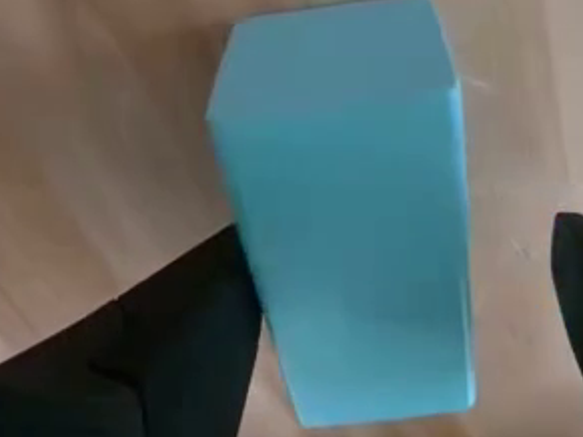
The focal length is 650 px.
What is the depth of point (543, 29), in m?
0.11
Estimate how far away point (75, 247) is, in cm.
12.8
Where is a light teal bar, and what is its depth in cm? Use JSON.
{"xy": [343, 201], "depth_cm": 8.2}
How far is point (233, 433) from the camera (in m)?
0.09
